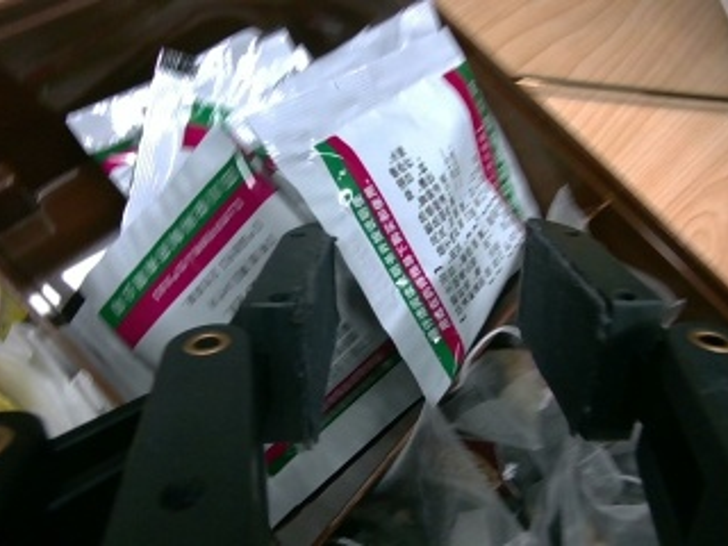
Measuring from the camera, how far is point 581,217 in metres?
0.139

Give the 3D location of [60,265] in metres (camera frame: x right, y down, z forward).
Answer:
(-0.089, -0.002, 0.150)

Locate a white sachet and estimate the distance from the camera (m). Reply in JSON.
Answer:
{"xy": [415, 194], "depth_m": 0.123}

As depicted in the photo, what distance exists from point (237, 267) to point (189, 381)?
0.056 meters

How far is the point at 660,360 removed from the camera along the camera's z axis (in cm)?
6.7

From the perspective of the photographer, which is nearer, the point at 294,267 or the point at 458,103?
the point at 294,267

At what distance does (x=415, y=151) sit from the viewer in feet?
0.414

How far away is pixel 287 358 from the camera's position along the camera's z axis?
79 millimetres

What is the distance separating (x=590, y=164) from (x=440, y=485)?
3.78 inches

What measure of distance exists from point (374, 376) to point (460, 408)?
23 mm

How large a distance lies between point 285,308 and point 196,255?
5.6 cm

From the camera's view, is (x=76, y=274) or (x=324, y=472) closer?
(x=324, y=472)

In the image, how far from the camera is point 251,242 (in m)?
0.120

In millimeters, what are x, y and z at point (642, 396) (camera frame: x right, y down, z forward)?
(41, 18, 70)

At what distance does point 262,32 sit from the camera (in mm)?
157

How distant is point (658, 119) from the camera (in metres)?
0.245

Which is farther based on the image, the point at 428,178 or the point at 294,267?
the point at 428,178

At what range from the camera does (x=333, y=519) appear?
100 millimetres
